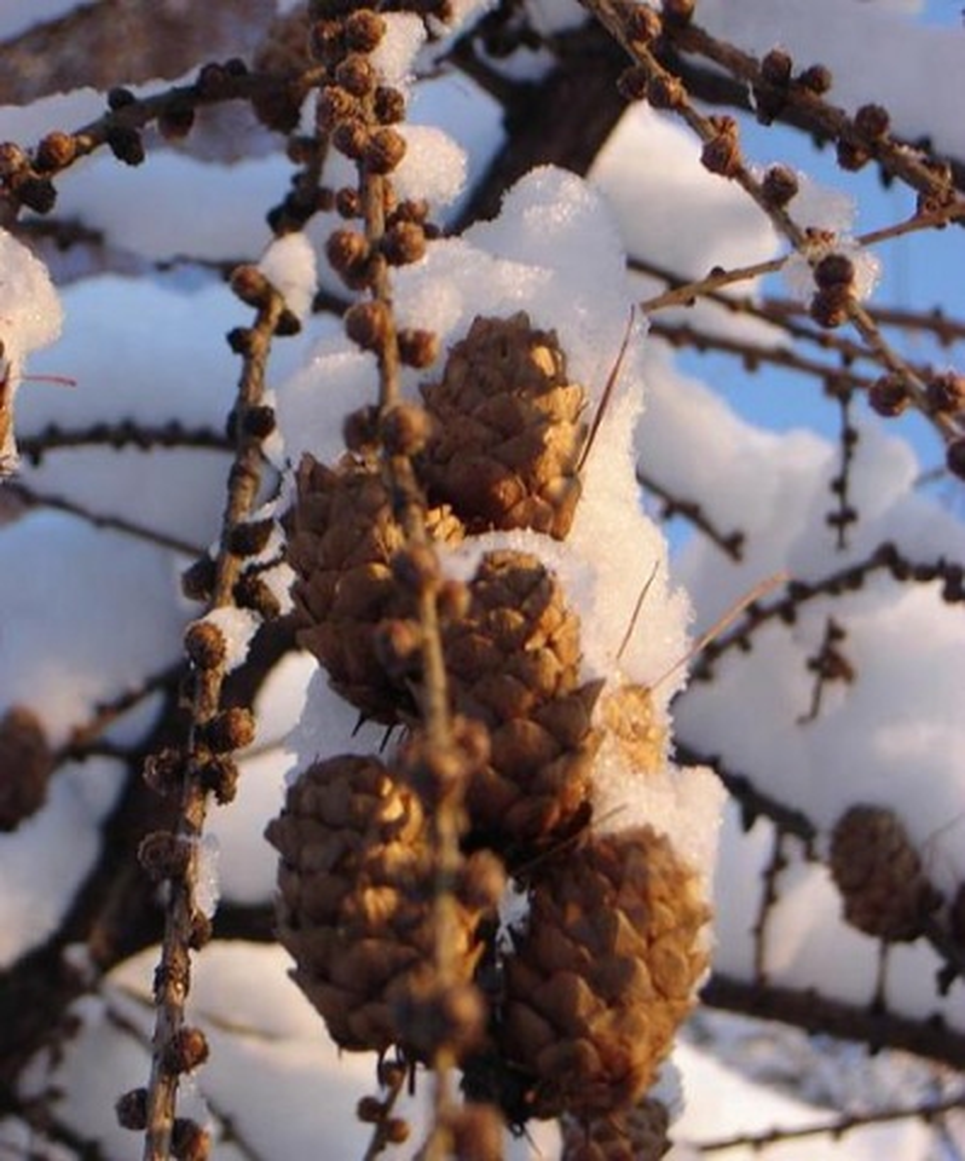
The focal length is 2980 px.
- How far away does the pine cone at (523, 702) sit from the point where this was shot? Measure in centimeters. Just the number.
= 30.2
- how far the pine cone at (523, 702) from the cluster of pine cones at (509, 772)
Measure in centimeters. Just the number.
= 0.8
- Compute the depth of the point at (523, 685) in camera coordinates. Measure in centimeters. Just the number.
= 30.3
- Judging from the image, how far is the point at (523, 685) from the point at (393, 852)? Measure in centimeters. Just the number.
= 2.3
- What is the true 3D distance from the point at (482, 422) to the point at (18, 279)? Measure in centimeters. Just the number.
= 7.0
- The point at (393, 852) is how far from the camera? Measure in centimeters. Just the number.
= 29.4
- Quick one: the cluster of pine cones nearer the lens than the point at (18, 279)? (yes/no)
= Yes.
